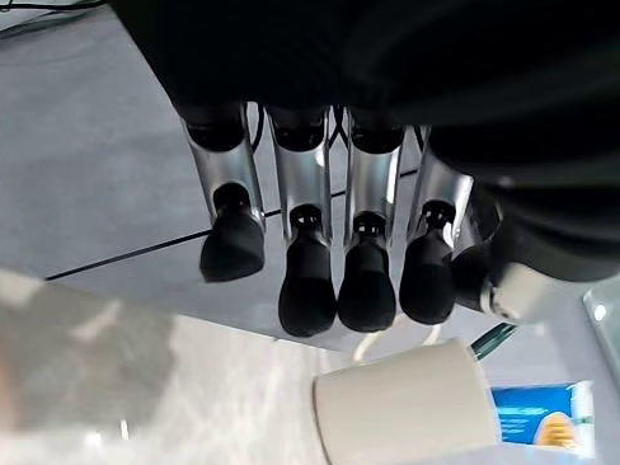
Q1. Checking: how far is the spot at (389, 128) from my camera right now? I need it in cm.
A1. About 13 cm.

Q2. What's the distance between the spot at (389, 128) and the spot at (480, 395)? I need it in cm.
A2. About 23 cm.

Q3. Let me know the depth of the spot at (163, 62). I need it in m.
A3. About 0.08 m.

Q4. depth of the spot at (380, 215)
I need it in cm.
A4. About 15 cm.

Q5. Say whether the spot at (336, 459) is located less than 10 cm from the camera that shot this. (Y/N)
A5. N.

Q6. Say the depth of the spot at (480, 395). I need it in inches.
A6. About 11 in.

